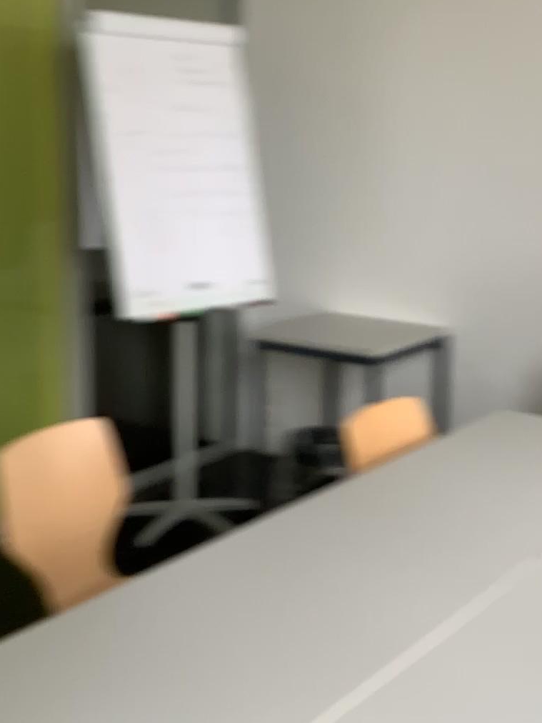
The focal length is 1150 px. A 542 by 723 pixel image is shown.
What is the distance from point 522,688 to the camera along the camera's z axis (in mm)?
1848

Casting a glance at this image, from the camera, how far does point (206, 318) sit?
4265 millimetres

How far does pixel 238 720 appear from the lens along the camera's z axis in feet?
5.72

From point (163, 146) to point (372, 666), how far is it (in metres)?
2.55

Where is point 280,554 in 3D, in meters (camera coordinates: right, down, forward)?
(0.02, 0.39, 2.37)

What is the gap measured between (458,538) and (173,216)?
200cm

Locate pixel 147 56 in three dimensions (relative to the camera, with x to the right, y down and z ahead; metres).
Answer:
(-0.43, -1.07, 4.02)

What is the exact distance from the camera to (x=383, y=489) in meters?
2.76

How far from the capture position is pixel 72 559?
2.87 metres

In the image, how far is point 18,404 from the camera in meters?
4.43

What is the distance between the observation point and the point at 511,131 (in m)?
4.56

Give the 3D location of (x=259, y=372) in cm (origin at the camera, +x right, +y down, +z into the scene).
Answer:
(-4, 4, 460)

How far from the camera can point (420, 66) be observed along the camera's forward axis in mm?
4764

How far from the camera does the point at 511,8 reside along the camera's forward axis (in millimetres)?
4472
